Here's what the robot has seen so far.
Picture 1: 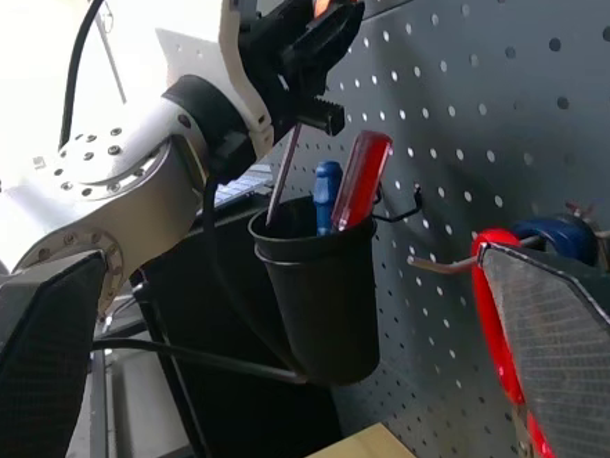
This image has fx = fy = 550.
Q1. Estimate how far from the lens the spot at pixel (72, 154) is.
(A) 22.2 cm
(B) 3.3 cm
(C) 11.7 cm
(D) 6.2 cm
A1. A

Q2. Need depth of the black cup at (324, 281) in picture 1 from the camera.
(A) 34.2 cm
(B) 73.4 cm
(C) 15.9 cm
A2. A

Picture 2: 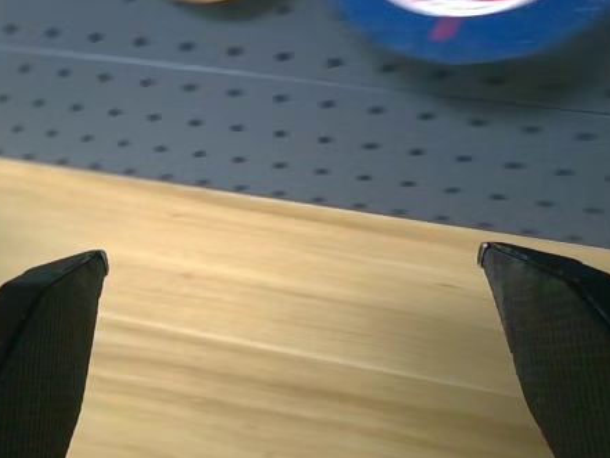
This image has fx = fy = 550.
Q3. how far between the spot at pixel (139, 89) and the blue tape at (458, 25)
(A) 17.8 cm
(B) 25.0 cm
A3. A

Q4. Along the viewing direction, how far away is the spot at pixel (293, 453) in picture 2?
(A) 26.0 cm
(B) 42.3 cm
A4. A

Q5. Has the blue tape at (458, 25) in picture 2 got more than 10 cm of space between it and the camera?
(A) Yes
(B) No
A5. A

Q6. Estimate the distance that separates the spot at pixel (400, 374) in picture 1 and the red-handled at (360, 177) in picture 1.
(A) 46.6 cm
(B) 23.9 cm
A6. B

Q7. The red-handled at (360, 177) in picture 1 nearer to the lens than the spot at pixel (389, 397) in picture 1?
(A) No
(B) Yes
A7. B

